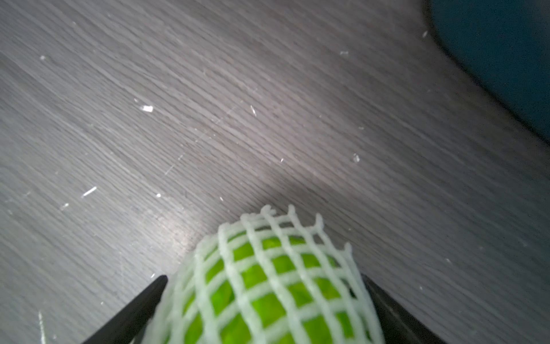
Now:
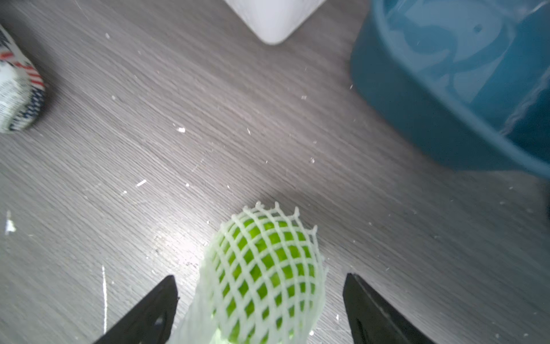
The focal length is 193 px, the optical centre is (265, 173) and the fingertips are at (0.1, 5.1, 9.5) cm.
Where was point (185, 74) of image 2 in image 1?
[151, 18]
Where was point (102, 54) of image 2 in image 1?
out of view
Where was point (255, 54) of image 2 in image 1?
out of view
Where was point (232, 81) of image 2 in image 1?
[226, 28]
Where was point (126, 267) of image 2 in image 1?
[72, 316]
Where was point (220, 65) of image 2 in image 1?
[207, 2]
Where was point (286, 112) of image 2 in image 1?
[313, 78]
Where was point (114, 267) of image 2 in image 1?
[55, 315]
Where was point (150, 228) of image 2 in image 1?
[105, 260]
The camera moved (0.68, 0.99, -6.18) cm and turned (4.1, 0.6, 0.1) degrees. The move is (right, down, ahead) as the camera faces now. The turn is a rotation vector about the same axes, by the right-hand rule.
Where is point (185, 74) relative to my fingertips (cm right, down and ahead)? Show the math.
Match in image 1: (151, 18)
Lens distortion: small
Without the rotation = (151, 18) rotated by (-4.1, -0.6, -0.1) degrees = (154, 39)
Shift in y = 39 - 74 = -35 px
Pixels from centre = 39 - 173 = -134 px
Depth = (focal length * move down - pixels from centre * move ahead) / shift = (193 * 0.99 - (-134) * (-6.18)) / (-35) = (191.07 - 828.12) / (-35) = -637.05 / (-35) = 18.2 cm
Right of the camera: about -7.6 cm
Down from the camera: about -8.7 cm
Offset = (right, down, depth) - fingertips = (-7.6, -8.7, 18.2) - (0.1, 5.1, 9.5) = (-7.7, -13.8, 8.7) cm
Between the fingers? no
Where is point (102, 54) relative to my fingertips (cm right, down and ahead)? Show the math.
Match in image 1: out of view, so can't triangulate
Depth: about 18.3 cm
Right of the camera: about -15.5 cm
Down from the camera: about -10.6 cm
Offset = (right, down, depth) - fingertips = (-15.5, -10.6, 18.3) - (0.1, 5.1, 9.5) = (-15.6, -15.7, 8.8) cm
Between the fingers? no
